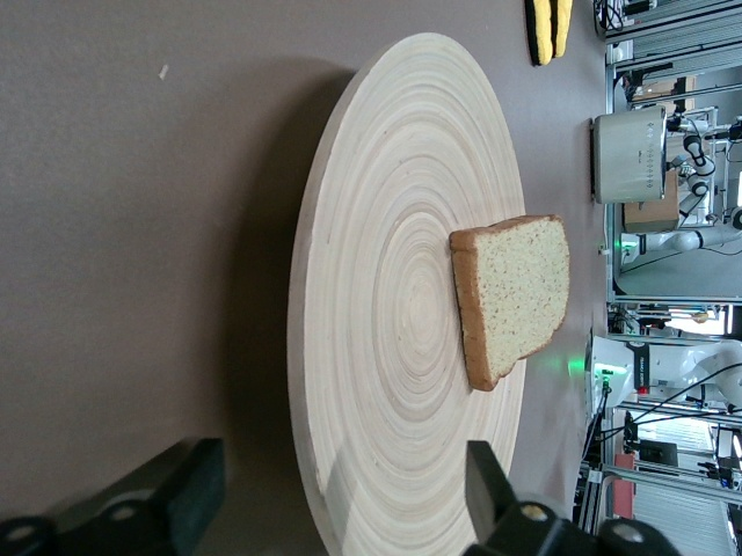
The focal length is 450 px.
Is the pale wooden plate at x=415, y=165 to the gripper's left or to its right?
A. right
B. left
A

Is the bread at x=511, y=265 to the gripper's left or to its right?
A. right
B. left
A

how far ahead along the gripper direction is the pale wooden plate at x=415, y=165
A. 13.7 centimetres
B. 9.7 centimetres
B

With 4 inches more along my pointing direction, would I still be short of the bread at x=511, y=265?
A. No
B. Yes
B

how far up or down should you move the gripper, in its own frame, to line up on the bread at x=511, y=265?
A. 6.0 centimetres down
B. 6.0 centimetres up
B

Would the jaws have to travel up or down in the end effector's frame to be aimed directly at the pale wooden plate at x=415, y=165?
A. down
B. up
B

